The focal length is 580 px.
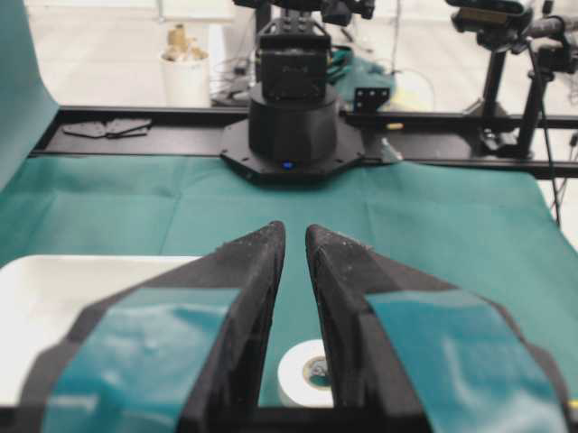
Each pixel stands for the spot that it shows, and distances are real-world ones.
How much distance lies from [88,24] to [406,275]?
165.35 inches

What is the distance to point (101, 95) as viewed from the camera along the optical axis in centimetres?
274.5

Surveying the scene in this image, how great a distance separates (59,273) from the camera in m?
0.56

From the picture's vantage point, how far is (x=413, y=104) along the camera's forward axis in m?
1.09

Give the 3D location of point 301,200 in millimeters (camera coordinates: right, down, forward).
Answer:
(27, -15, 756)

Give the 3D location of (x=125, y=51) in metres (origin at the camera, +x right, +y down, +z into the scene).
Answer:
(-0.902, -0.937, 3.352)

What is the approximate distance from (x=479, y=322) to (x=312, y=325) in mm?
483

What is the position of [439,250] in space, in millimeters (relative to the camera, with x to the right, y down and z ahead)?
(183, 44, 664)

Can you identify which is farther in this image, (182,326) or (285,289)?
(285,289)

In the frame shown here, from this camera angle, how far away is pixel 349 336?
0.10 meters

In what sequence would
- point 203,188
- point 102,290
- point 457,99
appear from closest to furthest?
1. point 102,290
2. point 203,188
3. point 457,99

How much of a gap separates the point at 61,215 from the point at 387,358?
0.70m

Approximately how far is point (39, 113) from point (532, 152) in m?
0.73

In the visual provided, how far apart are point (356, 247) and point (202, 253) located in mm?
534

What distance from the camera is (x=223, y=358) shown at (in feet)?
0.31

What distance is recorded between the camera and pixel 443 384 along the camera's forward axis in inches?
2.94

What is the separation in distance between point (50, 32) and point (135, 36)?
567 mm

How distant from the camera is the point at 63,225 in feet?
2.29

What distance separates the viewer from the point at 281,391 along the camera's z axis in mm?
467

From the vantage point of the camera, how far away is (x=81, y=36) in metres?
3.63

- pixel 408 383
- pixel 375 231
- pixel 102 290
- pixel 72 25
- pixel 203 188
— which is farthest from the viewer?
pixel 72 25

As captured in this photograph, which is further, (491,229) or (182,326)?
(491,229)

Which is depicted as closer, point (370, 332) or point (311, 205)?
point (370, 332)
